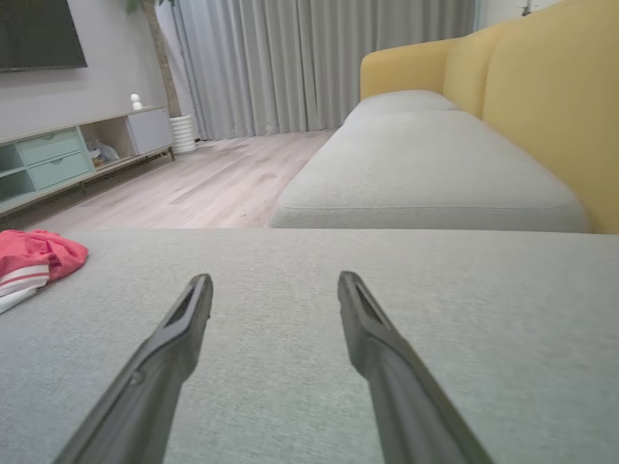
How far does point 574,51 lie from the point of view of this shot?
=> Somewhere near 728 millimetres.
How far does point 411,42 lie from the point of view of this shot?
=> Somewhere near 3254 millimetres.
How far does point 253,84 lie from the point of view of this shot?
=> Somewhere near 3660 millimetres.
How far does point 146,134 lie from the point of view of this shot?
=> Somewhere near 2661 millimetres.
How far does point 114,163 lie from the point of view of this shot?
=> Somewhere near 2398 millimetres.
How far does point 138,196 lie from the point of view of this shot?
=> Somewhere near 2077 millimetres.
